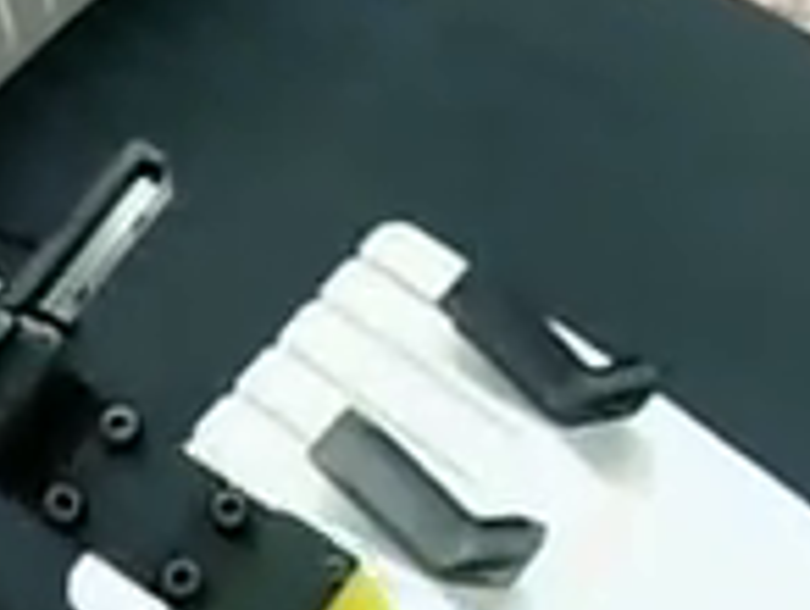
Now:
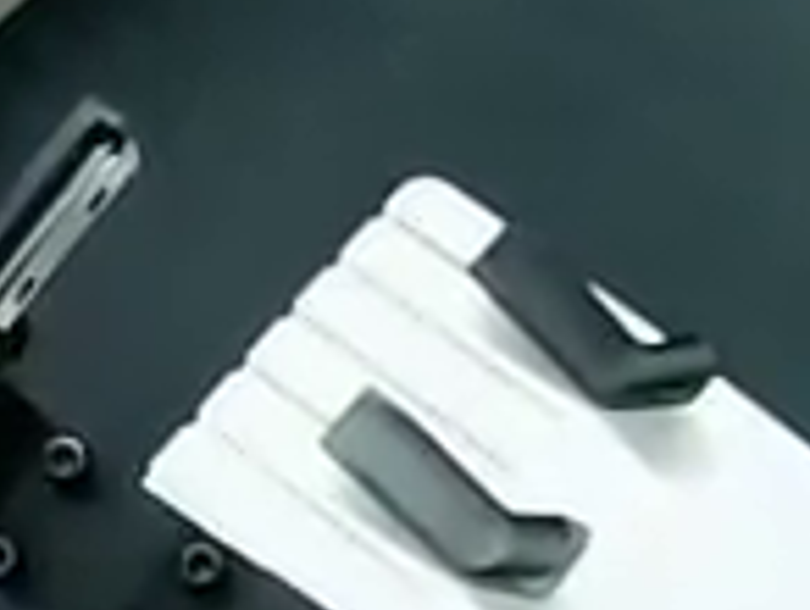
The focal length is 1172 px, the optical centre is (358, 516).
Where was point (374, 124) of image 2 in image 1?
[351, 173]
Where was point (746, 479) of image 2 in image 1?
[687, 485]
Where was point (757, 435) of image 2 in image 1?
[695, 446]
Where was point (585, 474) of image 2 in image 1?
[542, 481]
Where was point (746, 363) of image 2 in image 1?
[684, 382]
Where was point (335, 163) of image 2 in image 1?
[315, 209]
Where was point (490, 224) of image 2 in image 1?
[455, 264]
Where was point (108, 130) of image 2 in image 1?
[150, 165]
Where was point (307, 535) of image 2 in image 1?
hidden
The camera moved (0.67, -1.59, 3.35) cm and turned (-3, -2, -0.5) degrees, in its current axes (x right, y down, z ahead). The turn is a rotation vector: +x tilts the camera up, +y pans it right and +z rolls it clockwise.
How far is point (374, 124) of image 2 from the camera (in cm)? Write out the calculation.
Match in image 1: (351, 173)
Lens distortion: too large to triangulate
Estimated depth ≈ 34.5 cm
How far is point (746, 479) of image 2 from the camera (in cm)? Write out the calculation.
Match in image 1: (687, 485)
Lens distortion: too large to triangulate
Estimated depth ≈ 30.4 cm
